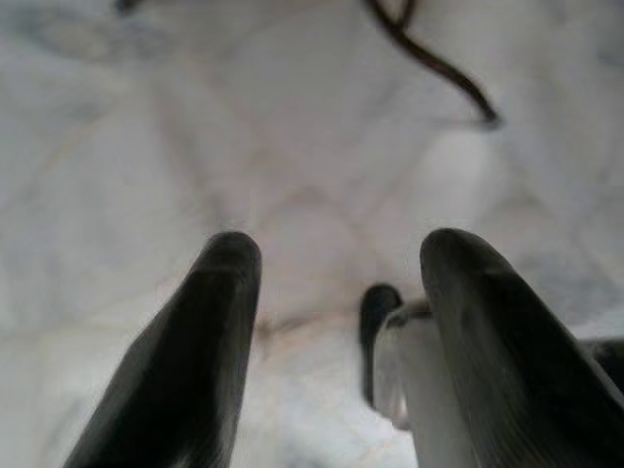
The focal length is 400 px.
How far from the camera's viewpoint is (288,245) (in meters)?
0.626

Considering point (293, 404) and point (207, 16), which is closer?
point (293, 404)

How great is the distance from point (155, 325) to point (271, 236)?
1.856 feet

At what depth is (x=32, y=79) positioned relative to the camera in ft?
2.555

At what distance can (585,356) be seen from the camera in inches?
2.44

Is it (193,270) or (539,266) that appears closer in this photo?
(193,270)

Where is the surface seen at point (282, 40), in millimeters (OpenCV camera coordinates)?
(-55, -367, 761)

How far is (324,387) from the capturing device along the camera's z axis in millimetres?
608

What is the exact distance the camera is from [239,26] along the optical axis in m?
0.773

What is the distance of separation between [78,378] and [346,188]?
1.677 ft

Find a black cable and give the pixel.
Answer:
(431,61)

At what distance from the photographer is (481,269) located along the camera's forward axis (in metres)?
0.077

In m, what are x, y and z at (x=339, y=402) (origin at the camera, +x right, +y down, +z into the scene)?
(0.041, 0.254, 0.606)

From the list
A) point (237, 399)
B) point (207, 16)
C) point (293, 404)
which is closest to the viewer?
point (237, 399)

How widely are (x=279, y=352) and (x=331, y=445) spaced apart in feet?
0.519

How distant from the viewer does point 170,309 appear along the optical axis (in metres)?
0.065

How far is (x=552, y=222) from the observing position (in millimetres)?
648

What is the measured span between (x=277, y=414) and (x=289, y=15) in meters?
0.709
